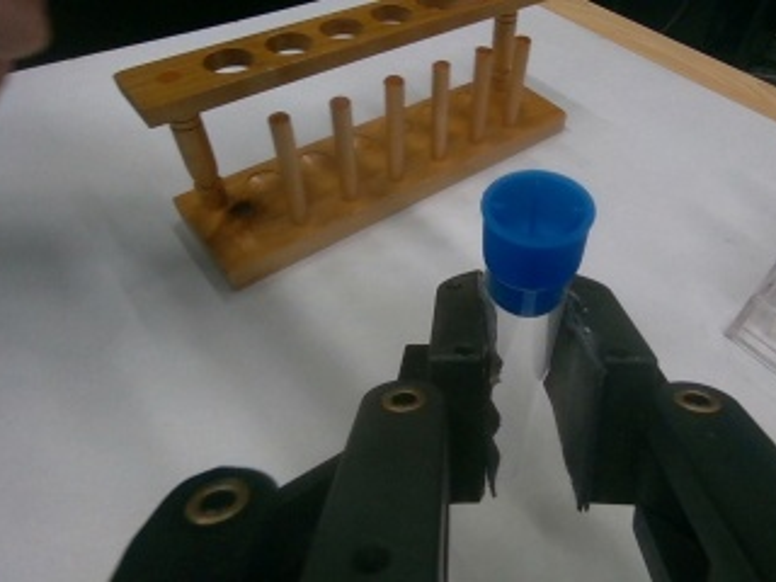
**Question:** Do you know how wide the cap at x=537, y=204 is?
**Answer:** 13 mm

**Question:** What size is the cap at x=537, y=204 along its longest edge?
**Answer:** 19 mm

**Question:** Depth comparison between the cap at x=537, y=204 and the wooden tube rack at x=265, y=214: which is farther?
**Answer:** the wooden tube rack

